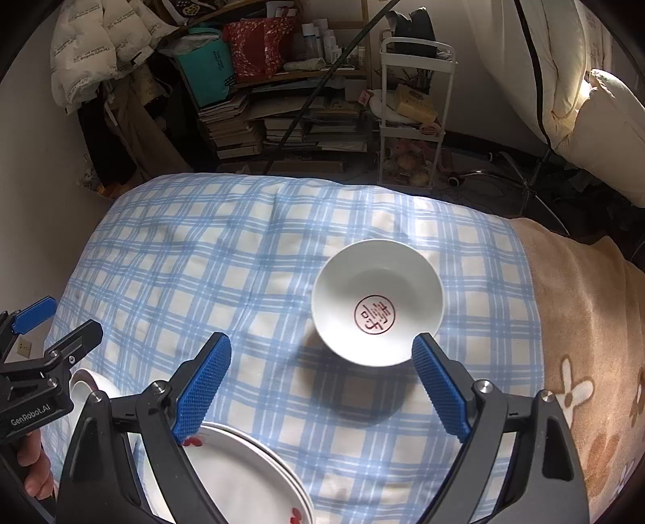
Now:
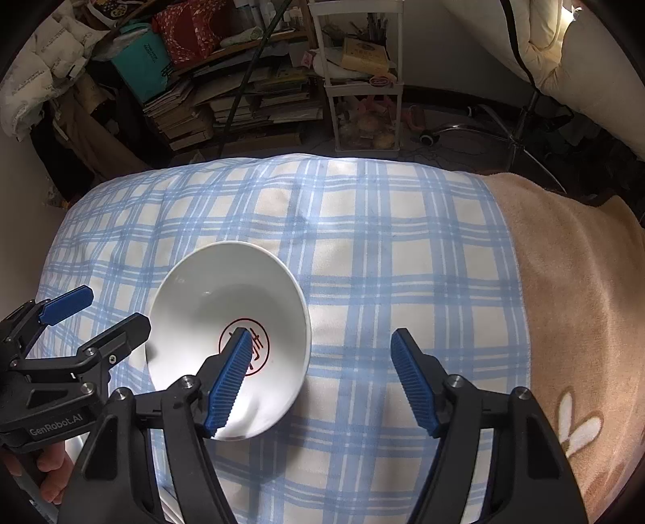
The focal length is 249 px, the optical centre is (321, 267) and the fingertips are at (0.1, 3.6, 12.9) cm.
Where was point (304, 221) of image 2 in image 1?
[407, 237]
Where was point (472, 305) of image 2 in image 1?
[507, 296]
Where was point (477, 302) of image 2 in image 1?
[510, 295]
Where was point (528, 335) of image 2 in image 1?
[539, 317]
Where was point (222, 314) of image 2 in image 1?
[359, 291]
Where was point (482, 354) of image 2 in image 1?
[514, 323]
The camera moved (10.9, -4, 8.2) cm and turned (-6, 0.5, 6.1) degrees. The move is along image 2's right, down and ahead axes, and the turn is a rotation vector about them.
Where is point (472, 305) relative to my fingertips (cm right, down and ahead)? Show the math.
Match in image 1: (507, 296)
Lens distortion: significant, but it mostly cancels in the depth
Corrected for the turn = (507, 296) rotated by (6, -0.5, -6.1) degrees = (504, 250)
Parallax in y = 250 - 305 = -55 px
Pixels from centre = 250 - 267 = -17 px
Depth = (focal length * move down - pixels from centre * move ahead) / parallax = (249 * (-4) - (-17) * 8.2) / (-55) = (-996 - (-139.4)) / (-55) = -856.6 / (-55) = 15.6 cm
Right of the camera ≈ 11.0 cm
Down from the camera ≈ 2.8 cm
From the fingertips = (right, down, depth) - fingertips = (11.0, 2.8, 15.6) - (0.1, 3.6, 12.9) = (10.9, -0.8, 2.7) cm
Between the fingers? no
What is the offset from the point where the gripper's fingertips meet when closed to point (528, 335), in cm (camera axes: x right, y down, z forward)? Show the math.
Match in image 1: (539, 317)
Lens distortion: too large to triangulate
Depth by eye ≈ 13.0 cm
Right of the camera ≈ 15.1 cm
Down from the camera ≈ 5.0 cm
From the fingertips = (right, down, depth) - fingertips = (15.1, 5.0, 13.0) - (0.1, 3.6, 12.9) = (15.0, 1.4, 0.1) cm
Between the fingers? no
